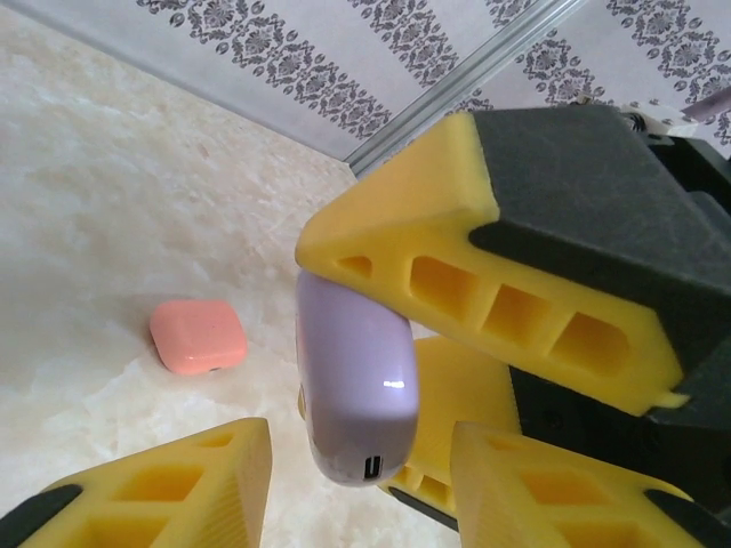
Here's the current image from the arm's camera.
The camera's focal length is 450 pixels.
What's farther from the viewpoint: the point at (387, 48) or the point at (509, 259)? Tell me briefly.
The more distant is the point at (387, 48).
What's the camera depth reading for the point at (705, 86)? A rough figure will do. Tell me briefly.
It's about 594 millimeters away.
distance camera the point at (478, 251)
A rough figure will do. Tell me briefly.
The point at (478, 251) sits about 62 millimeters away.
Not the pixel distance, the real one: how far is the point at (637, 461) from the point at (351, 301)? A rough figure will do. Tell me briefly.
I'd say 75 millimeters.
How far off is the point at (351, 301) from whoever took this picture? A rough figure will do. Tell me briefly.
Maybe 78 millimeters.
